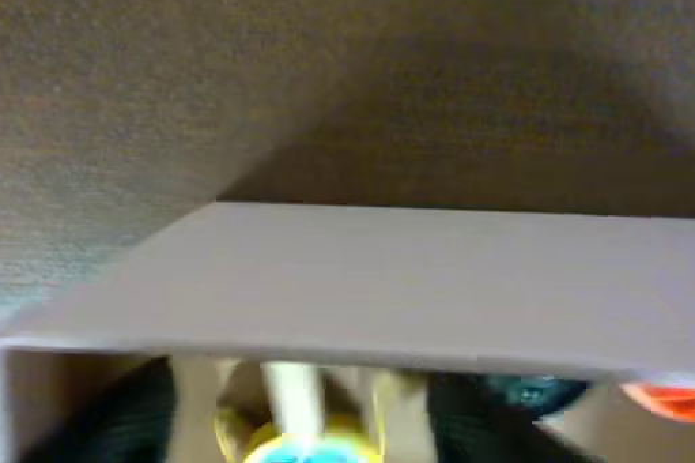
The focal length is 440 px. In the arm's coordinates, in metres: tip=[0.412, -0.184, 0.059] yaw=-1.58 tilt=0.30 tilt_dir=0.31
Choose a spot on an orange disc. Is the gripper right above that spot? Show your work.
Orange disc: pixel (686, 405)
Spot straight below the gripper: (320, 283)
Gap right in the picture ≈ 0.112 m
Gap up in the picture ≈ -0.027 m
Picture right, in the arm's axes = (cos(yaw), sin(yaw)) = (cos(-1.58), sin(-1.58)) = (-0.009, -1.000)
Picture up, in the arm's axes = (-sin(yaw), cos(yaw)) = (1.000, -0.009)
Move = gap right × picture right + gap up × picture up = 0.112 × (-0.009, -1.000) + (-0.027) × (1.000, -0.009) = (-0.028, -0.112) m
New position = tip + move = (0.412, -0.184) + (-0.028, -0.112) = (0.384, -0.296) m
Distance to move = √((-0.028)² + (-0.112)²) = 0.115 m
Lined up (within 0.02 m)? 0.115 ≥ 0.02, so no
